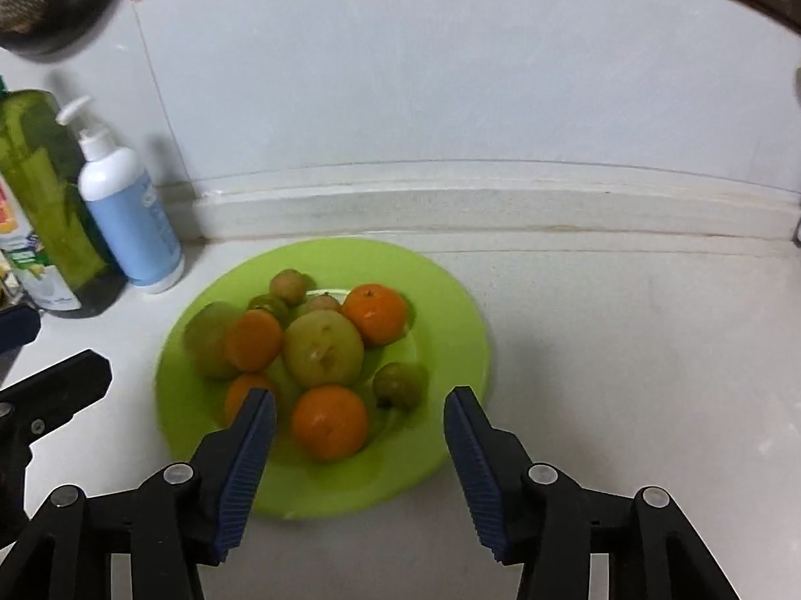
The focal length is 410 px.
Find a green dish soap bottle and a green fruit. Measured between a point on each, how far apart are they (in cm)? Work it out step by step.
Green dish soap bottle: pixel (40, 170), depth ≈ 24.3 cm
Green fruit: pixel (322, 343), depth ≈ 21.8 cm
Difference in the image plane ≈ 26.7 cm
Depth difference = 24.3 − 21.8 = 2.5 cm
Straight-line distance = √(difference in the image plane² + depth difference²) = √(26.7² + 2.5²) = 26.8 cm
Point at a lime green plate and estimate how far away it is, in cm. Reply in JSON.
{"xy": [447, 343], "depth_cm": 25.2}
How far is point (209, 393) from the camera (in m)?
0.249
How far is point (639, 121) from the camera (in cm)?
27.0
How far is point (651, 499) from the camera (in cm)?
6.1
